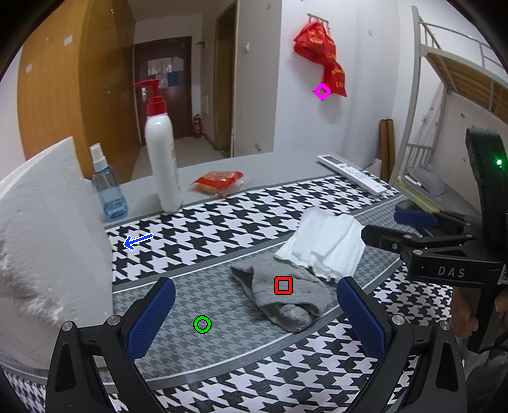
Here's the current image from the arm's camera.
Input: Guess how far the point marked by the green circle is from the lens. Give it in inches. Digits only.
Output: 6.2
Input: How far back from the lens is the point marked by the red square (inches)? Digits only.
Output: 6.5
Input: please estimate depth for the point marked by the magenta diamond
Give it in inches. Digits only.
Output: 46.4
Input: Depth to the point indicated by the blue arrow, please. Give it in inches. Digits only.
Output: 8.9
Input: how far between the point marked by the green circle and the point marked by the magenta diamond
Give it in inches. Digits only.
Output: 62.0
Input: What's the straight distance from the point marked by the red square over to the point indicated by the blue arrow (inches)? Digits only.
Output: 8.4
